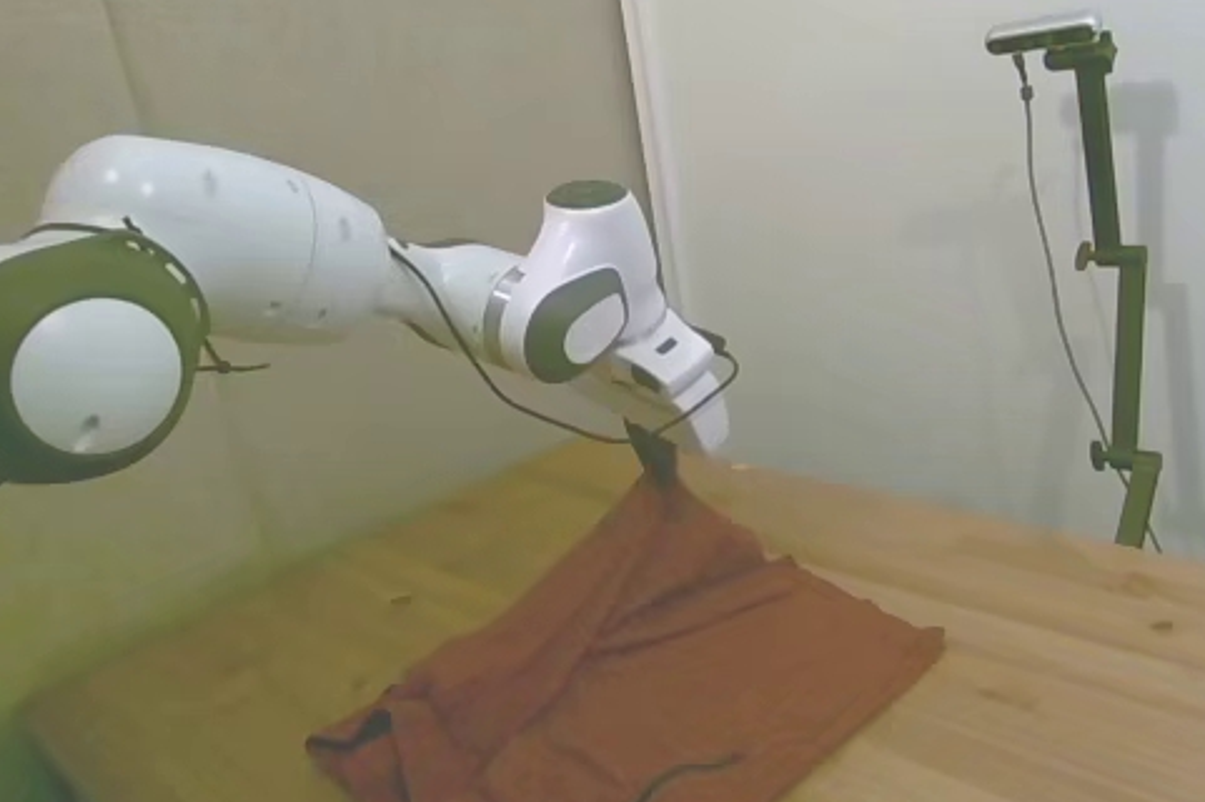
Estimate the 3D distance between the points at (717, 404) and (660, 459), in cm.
12.8
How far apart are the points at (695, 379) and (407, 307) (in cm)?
25.6
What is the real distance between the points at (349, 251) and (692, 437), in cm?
39.2
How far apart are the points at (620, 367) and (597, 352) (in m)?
0.078
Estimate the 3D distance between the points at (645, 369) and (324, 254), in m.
0.344
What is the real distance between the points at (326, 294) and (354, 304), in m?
0.022
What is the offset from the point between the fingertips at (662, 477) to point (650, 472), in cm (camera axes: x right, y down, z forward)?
-1.2, -0.7, -1.3
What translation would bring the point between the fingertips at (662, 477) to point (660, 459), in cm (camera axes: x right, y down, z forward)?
0.0, -2.4, -3.8
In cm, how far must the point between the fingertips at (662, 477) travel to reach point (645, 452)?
4.6
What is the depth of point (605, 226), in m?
0.809
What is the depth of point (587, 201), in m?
0.809
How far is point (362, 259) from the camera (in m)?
0.593
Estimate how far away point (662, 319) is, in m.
0.895
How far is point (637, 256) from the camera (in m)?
0.842
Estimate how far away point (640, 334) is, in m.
0.876
